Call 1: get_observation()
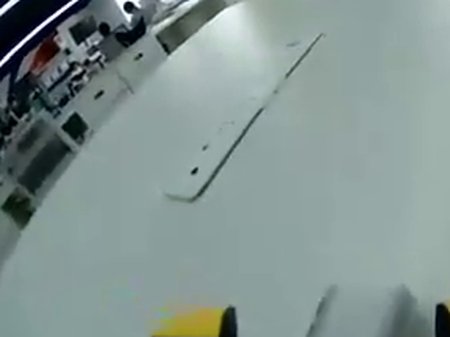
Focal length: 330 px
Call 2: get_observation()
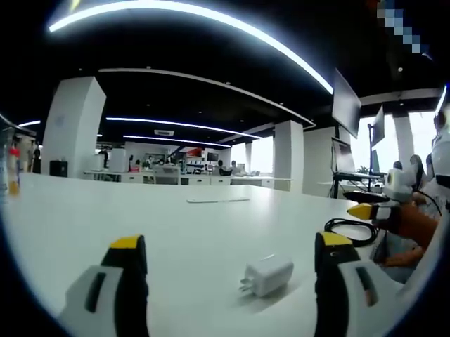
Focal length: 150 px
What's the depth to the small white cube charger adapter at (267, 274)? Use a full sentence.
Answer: From the lens, the small white cube charger adapter at (267, 274) is about 11.3 cm away.
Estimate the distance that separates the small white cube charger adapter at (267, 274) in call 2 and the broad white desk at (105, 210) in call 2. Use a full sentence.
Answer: The direct distance between the small white cube charger adapter at (267, 274) in call 2 and the broad white desk at (105, 210) in call 2 works out to 45.2 cm.
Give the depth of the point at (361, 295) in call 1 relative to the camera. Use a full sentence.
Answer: The scene depth at the point at (361, 295) in call 1 is 11.5 cm.
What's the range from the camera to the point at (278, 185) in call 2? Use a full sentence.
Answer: The camera is separated from the point at (278, 185) in call 2 by 434.0 cm.
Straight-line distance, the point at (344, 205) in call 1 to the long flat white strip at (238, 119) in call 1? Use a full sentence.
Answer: Measured in 3D, the distance from the point at (344, 205) in call 1 to the long flat white strip at (238, 119) in call 1 is 19.4 cm.
